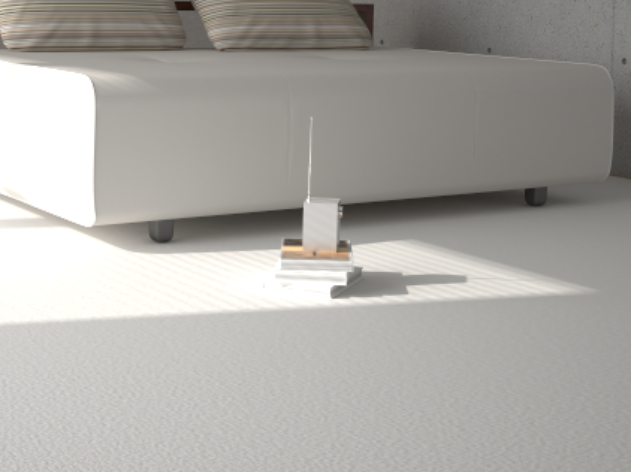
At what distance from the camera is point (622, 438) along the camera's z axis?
8.05 feet

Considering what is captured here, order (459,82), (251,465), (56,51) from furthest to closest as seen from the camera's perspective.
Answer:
(56,51) > (459,82) > (251,465)

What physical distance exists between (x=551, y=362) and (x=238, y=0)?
2895 millimetres

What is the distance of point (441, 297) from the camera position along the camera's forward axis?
347 cm

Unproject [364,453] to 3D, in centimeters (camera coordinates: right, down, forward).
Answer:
(8, 36, 233)

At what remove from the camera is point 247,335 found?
3.05 meters

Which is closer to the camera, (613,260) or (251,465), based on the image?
(251,465)

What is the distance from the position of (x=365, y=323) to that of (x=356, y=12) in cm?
283

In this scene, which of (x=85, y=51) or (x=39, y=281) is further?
(x=85, y=51)

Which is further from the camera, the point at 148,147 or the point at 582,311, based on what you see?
the point at 148,147

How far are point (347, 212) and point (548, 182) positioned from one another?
752mm

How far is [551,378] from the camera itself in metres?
2.80

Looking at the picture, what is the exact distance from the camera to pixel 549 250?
413 cm

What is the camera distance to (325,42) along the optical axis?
558 cm

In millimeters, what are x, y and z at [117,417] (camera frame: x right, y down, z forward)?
(-362, 327, 2468)

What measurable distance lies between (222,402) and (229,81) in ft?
5.42

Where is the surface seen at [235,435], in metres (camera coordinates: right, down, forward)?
(-0.14, 0.35, 2.40)

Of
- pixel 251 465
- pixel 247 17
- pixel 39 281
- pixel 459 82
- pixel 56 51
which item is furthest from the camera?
pixel 247 17

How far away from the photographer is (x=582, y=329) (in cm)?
320

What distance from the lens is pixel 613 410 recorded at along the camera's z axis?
2611 millimetres

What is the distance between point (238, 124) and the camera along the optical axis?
4038mm

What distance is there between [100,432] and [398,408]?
57cm

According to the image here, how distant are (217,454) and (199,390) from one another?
354mm
